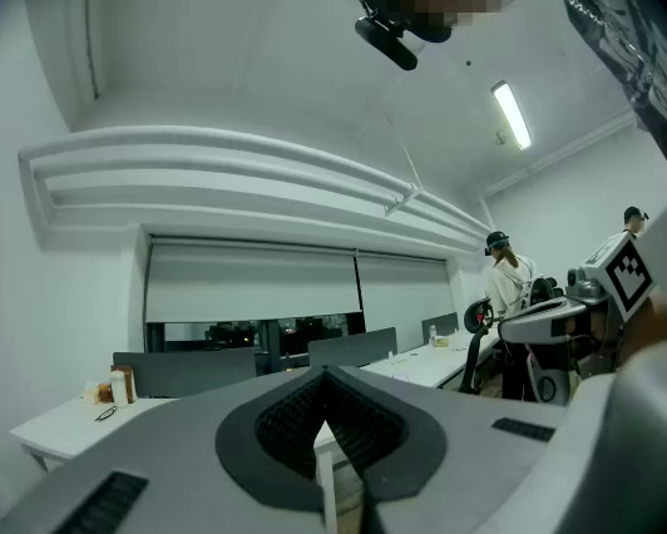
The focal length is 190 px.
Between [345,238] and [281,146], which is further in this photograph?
[345,238]

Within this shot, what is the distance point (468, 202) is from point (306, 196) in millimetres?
3242

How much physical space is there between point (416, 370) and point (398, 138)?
248.2cm

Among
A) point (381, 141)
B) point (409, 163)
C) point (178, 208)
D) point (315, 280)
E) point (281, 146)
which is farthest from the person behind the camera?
point (409, 163)

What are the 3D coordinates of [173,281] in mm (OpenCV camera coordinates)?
(-1088, 90, 1041)

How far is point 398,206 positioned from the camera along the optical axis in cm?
151.5

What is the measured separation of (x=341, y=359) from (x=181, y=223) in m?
1.390

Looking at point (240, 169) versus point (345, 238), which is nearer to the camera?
point (240, 169)

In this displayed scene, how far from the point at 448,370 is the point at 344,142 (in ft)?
7.540

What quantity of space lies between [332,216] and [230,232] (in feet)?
2.688

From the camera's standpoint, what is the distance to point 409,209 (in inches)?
64.19

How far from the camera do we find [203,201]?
1087mm

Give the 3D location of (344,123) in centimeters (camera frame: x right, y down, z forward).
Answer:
(13.8, -162.2, 185.7)

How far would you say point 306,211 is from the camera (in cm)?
144.1

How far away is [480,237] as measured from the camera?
244.7 centimetres

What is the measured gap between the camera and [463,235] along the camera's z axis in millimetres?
2635

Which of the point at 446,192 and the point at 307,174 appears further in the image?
the point at 446,192

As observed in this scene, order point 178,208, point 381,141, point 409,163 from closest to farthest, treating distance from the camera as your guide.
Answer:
point 178,208 → point 381,141 → point 409,163

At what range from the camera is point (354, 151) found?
1.962m

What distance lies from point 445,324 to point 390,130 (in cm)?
233.7

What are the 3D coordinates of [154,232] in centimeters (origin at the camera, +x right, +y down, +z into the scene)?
(-122.2, -25.3, 98.2)

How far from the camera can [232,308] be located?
1.196 metres

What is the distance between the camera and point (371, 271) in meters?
1.904
